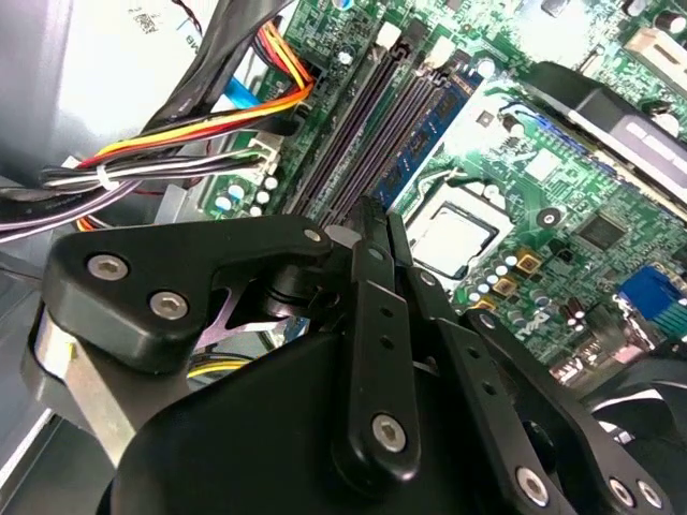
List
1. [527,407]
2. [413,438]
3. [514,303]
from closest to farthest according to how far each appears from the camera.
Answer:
[413,438], [527,407], [514,303]

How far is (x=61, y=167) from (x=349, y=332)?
0.13 meters

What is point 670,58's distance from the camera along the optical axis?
16.2 cm

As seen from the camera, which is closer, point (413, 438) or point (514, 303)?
point (413, 438)

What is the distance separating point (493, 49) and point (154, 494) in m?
0.19

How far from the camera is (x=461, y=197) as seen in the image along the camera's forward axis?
20.7cm

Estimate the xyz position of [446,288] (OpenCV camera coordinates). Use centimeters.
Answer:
(5.8, 1.9, 23.9)

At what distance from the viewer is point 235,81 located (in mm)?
151

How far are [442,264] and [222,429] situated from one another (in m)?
0.18

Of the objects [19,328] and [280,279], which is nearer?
[280,279]

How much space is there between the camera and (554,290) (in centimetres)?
24.4

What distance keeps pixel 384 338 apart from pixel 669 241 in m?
0.22

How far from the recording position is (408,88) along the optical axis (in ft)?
0.59

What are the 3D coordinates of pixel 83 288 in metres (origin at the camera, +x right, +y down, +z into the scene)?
(-0.042, 0.006, 0.068)

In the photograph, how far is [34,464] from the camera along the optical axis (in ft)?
0.70

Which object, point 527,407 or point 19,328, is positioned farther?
point 19,328

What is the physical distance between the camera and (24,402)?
188mm

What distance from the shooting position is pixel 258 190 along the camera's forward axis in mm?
207

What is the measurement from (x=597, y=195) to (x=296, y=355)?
193mm

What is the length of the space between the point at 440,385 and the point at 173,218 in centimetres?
18.6

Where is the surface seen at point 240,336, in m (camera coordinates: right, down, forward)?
(-0.068, 0.056, 0.287)

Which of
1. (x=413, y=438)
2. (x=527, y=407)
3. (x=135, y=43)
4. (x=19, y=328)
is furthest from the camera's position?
(x=135, y=43)

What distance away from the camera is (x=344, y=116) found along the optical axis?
17.5cm
